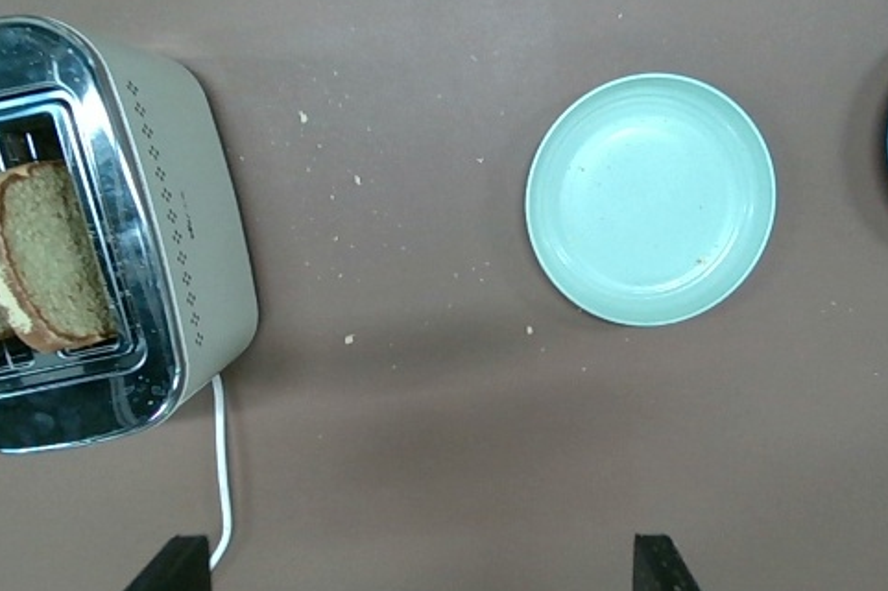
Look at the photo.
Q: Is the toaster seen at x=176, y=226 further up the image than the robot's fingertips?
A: Yes.
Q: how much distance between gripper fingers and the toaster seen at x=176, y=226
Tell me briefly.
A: Estimated at 341 millimetres.
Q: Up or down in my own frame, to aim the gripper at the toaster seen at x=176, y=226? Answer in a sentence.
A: It's up in the gripper's frame.
